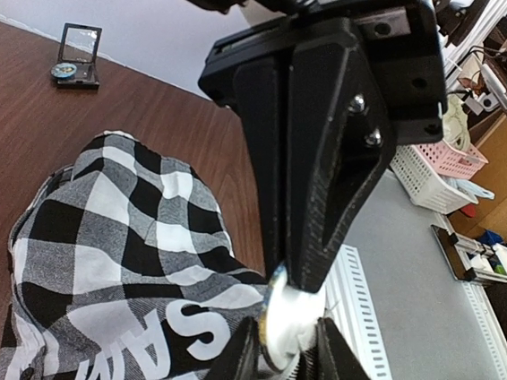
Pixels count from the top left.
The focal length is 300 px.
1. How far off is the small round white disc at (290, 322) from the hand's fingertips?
0.009 metres
